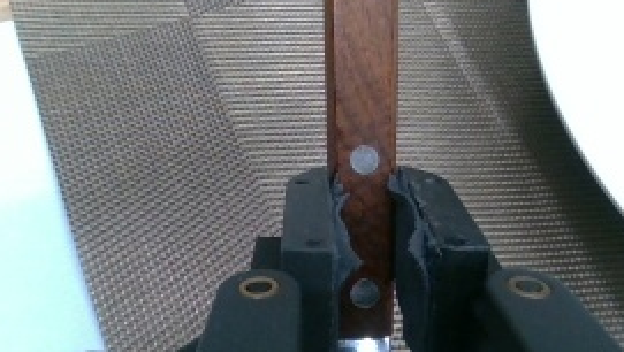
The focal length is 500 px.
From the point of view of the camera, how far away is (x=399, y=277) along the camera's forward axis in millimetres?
91

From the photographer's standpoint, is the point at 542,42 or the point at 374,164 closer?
the point at 374,164

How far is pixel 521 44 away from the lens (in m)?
0.190

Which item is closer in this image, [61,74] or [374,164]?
[374,164]

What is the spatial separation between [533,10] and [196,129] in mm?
109

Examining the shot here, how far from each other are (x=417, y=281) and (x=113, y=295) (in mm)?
98

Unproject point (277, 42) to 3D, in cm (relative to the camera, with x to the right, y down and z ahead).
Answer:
(-1.2, -4.7, 18.0)

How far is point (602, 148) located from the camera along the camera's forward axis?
134 mm

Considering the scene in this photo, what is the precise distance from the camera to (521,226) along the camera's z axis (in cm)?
16.2

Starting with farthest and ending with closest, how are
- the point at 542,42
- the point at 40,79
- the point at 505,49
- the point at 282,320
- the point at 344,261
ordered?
the point at 505,49, the point at 40,79, the point at 542,42, the point at 344,261, the point at 282,320

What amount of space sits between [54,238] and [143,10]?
8.6 centimetres

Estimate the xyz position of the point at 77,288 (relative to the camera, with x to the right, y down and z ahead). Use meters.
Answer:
(-0.067, 0.032, 0.142)

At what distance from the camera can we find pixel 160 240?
0.489 feet

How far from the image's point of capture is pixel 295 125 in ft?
0.553

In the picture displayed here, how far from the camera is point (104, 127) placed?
162 mm

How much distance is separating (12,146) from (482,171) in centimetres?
15.1

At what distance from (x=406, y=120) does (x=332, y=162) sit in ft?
0.273

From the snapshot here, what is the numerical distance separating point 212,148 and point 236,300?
0.328 feet

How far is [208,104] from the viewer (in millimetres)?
168

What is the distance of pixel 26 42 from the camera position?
0.171 metres

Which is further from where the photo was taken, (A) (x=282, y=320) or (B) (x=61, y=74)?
(B) (x=61, y=74)

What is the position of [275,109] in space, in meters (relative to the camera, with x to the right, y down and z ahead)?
(-0.012, -0.022, 0.170)

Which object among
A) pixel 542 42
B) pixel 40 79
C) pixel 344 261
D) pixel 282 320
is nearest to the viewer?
pixel 282 320
